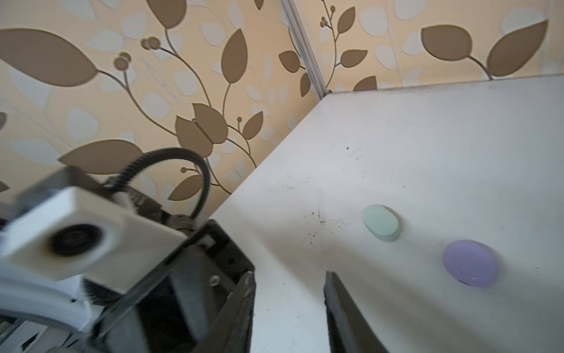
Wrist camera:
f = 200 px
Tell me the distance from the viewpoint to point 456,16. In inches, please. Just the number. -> 17
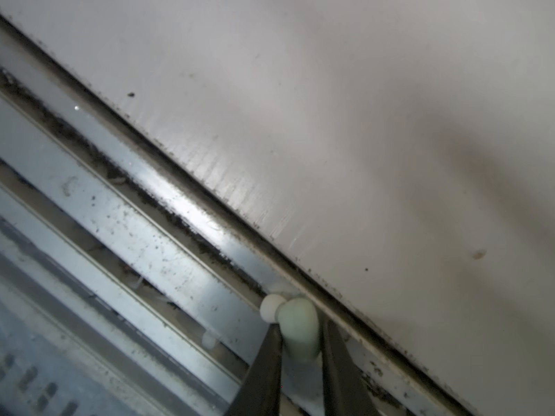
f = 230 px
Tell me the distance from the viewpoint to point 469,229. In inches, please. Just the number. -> 3
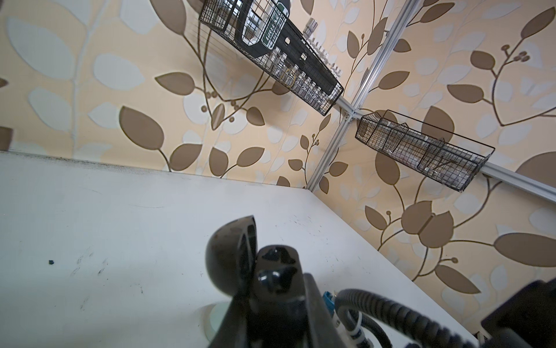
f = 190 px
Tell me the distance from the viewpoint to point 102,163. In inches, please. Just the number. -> 18
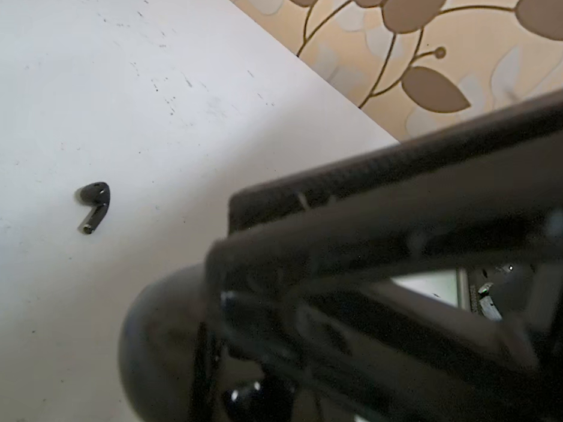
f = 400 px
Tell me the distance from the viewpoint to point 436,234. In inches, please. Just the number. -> 2
